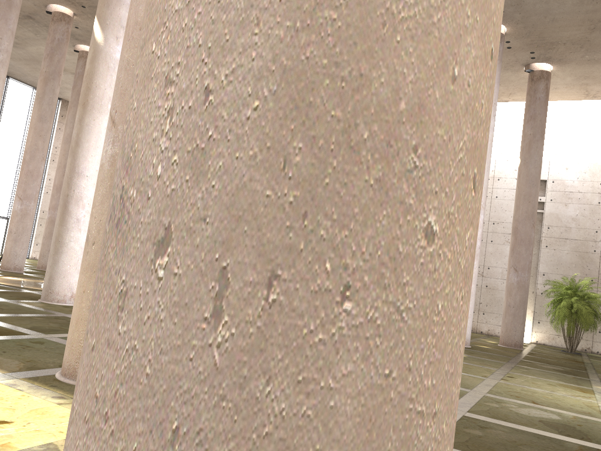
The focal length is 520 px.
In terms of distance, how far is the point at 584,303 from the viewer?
2008 centimetres

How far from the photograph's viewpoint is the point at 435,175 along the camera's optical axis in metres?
0.88

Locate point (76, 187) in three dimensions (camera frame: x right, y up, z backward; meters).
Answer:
(-5.12, 0.88, -11.91)

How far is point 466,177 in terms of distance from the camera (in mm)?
942

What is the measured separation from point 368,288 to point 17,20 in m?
21.3

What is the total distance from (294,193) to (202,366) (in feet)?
0.97

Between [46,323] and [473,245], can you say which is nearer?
[473,245]

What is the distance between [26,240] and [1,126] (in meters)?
14.4

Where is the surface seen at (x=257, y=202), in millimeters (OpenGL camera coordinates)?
(-65, 35, -800)

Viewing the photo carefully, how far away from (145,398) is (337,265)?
1.19 ft

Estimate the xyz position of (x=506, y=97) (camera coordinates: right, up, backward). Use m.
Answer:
(9.10, 5.63, -22.97)

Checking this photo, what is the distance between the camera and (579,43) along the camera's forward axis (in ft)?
57.4

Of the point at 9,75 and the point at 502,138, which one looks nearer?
the point at 502,138

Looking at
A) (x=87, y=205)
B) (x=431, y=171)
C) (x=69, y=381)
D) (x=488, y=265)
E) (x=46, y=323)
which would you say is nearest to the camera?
(x=431, y=171)

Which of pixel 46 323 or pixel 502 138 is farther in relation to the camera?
pixel 502 138

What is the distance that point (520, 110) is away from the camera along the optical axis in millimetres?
24836

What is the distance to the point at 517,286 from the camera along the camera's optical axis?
61.1 ft

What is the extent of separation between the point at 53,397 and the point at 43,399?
10 cm

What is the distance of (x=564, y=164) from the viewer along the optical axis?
23416mm

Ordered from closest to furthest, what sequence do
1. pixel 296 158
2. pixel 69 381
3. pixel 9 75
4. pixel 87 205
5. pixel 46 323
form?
pixel 296 158 → pixel 69 381 → pixel 46 323 → pixel 87 205 → pixel 9 75

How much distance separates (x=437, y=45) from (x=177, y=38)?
1.46 ft

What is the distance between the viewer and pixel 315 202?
798 mm

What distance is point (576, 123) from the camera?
2345 centimetres
